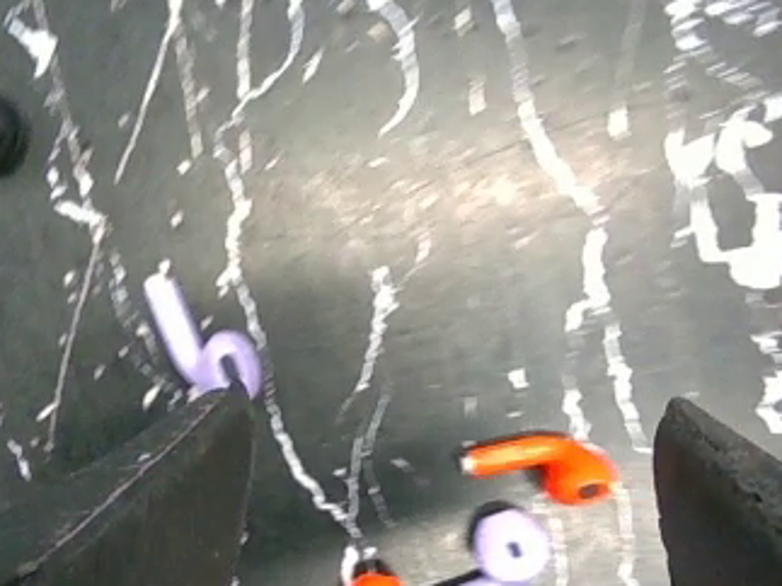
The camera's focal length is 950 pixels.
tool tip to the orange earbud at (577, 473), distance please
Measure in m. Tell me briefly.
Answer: 0.066 m in a straight line.
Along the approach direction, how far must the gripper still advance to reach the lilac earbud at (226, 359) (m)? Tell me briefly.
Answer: Estimated 0.031 m.
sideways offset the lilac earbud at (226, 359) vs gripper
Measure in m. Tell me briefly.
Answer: Looks like 0.045 m left.
